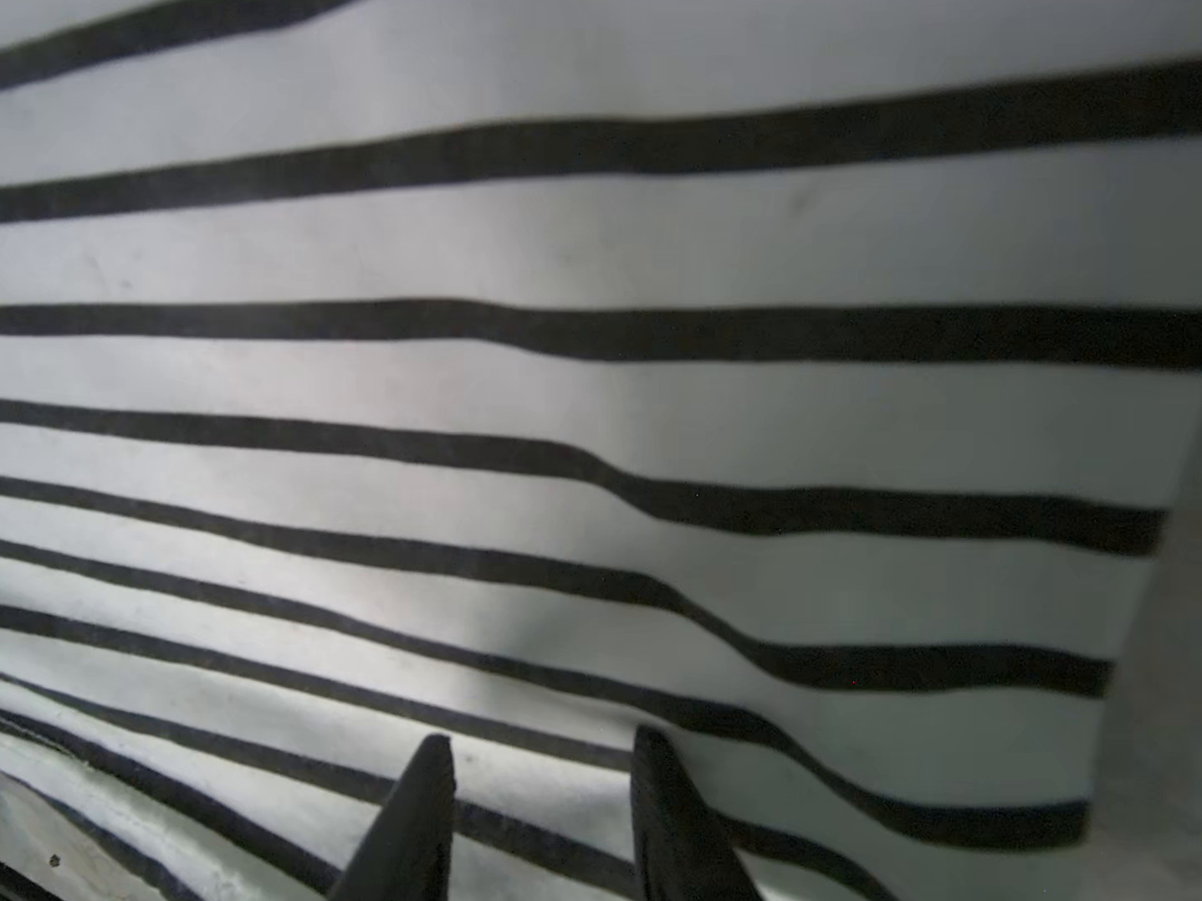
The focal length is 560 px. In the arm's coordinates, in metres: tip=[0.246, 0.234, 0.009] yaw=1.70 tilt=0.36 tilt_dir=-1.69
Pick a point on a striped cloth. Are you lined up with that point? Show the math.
Striped cloth: at (531, 351)
Going straight down, the gripper lands at: (541, 737)
Offset right in the image ≈ 0.001 m
Offset up in the image ≈ 0.067 m
Image right, in the arm's axes = (cos(yaw), sin(yaw)) = (cos(1.70), sin(1.70)) = (-0.129, 0.992)
Image up, in the arm's axes = (-sin(yaw), cos(yaw)) = (-0.992, -0.129)
Move = offset right × image right + offset up × image up = 0.001 × (-0.129, 0.992) + 0.067 × (-0.992, -0.129) = (-0.067, -0.008) m
New position = tip + move = (0.246, 0.234) + (-0.067, -0.008) = (0.179, 0.226) m
Distance to move = √((-0.067)² + (-0.008)²) = 0.067 m
Lined up (within 0.02 m)? 0.067 ≥ 0.02, so no
